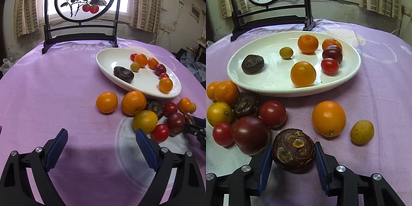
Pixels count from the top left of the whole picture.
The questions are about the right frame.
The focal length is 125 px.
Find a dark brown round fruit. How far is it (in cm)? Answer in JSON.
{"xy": [293, 150], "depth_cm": 10.3}
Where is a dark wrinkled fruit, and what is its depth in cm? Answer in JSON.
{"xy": [253, 64], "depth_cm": 20.1}
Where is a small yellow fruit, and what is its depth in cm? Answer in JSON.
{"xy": [362, 132], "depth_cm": 11.3}
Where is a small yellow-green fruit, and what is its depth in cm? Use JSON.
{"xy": [286, 53], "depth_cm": 23.2}
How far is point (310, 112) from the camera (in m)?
0.16
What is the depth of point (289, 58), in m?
0.24
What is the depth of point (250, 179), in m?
0.07
